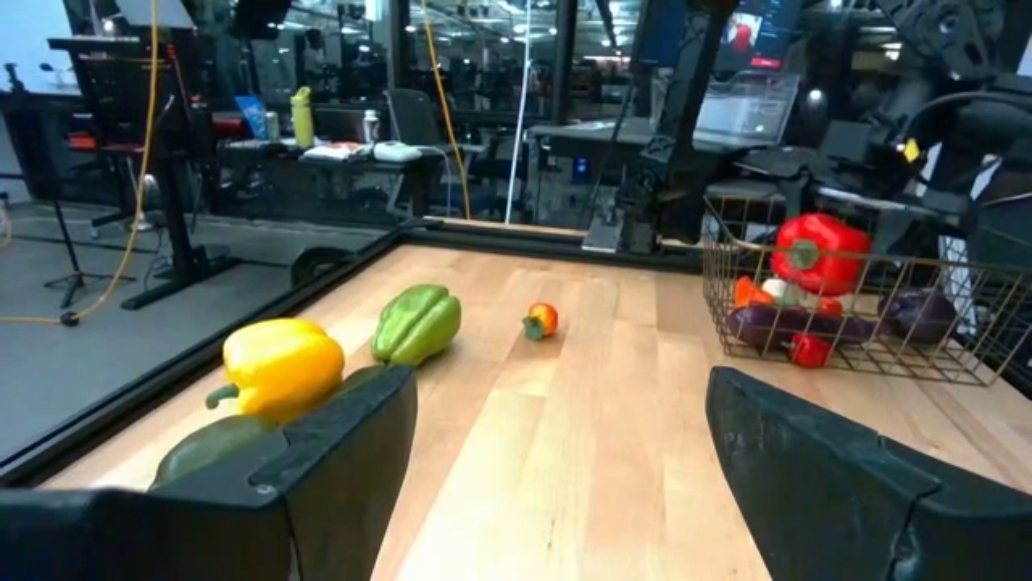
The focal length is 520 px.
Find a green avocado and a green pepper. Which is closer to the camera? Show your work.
Green avocado: pixel (223, 436), depth ≈ 30.8 cm
Green pepper: pixel (421, 317), depth ≈ 46.5 cm
Depths: 30.8 < 46.5
Closer: green avocado
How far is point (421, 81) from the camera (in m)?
3.428
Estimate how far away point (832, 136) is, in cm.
48.9
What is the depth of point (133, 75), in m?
2.013
